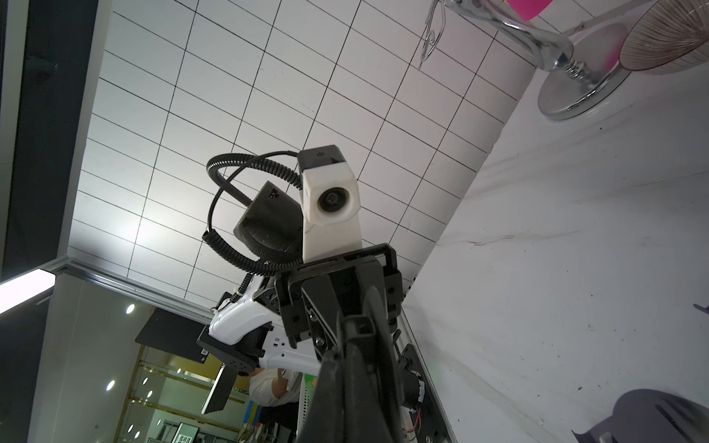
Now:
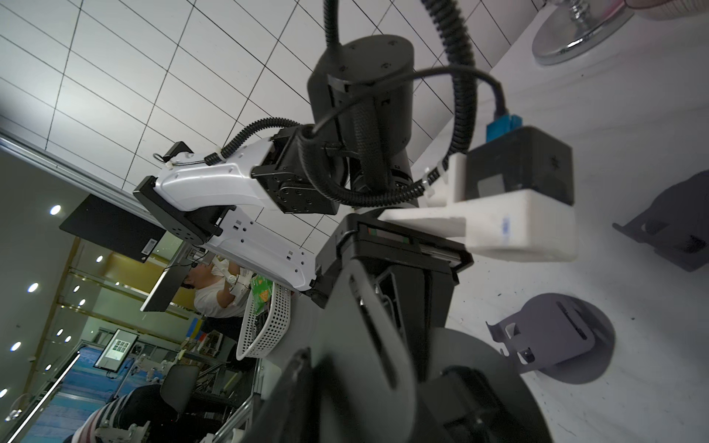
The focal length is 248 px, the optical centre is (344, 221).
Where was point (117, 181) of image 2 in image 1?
[180, 292]
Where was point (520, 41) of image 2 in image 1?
[525, 99]
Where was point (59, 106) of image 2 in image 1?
[138, 241]
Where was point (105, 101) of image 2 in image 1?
[171, 229]
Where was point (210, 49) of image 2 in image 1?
[248, 171]
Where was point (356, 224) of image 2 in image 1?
moved
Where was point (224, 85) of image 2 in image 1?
hidden
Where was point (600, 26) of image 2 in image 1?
[604, 80]
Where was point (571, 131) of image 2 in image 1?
[607, 188]
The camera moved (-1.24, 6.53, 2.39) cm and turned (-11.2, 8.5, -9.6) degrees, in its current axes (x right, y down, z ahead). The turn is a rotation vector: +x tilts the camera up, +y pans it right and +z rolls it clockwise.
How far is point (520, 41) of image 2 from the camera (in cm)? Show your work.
In image 1: (525, 99)
Lens distortion: small, but non-square pixels can throw off triangulation
Estimated depth ≈ 55.4 cm
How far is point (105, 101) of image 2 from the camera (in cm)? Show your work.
In image 1: (171, 229)
Lens distortion: small, but non-square pixels can throw off triangulation
Estimated depth ≈ 56.9 cm
